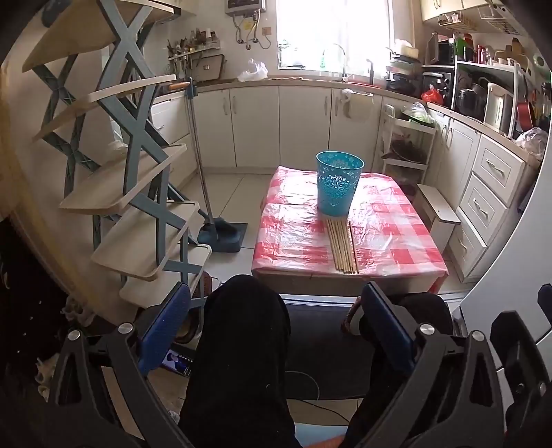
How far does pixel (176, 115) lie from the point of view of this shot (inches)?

51.5 in

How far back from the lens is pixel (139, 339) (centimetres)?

6.1 cm

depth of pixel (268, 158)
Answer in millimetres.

1639 mm

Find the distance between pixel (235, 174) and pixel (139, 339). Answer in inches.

70.4 in

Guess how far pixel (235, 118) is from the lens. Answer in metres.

1.454 m

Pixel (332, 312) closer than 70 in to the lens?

yes

